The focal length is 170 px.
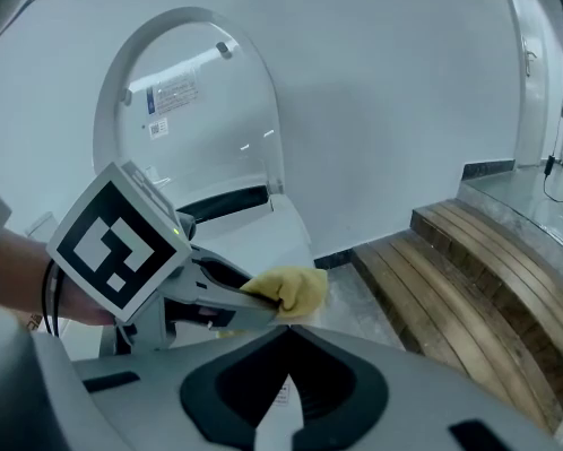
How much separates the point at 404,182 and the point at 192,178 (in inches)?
29.84

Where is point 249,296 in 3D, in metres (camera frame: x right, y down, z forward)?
(-0.030, 0.066, 0.148)

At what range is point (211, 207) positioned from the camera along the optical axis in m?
0.32

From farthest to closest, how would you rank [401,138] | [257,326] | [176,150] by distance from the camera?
1. [401,138]
2. [176,150]
3. [257,326]

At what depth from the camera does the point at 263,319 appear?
0.15 meters

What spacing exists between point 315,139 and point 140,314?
22.80 inches

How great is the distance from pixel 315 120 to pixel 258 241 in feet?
1.42

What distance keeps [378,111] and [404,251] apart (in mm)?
554

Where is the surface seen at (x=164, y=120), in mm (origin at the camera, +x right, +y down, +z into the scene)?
(-267, -247, 323)

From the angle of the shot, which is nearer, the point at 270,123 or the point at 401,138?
the point at 270,123

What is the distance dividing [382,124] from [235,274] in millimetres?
662

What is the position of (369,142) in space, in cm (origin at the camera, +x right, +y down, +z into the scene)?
(30.1, -29.5, 53.4)

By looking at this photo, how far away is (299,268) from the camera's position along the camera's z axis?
16.7cm

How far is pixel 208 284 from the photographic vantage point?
0.409 ft

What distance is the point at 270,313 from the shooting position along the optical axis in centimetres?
15.4

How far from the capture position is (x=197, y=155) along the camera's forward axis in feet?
1.17

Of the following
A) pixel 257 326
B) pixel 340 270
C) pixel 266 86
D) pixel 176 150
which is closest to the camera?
pixel 257 326

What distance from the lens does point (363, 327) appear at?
19.70 inches

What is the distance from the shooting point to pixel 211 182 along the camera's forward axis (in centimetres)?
37.8

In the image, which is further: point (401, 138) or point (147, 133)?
point (401, 138)

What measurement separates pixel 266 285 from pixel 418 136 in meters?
0.79

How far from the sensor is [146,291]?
2.92 inches

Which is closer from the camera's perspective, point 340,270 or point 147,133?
point 147,133
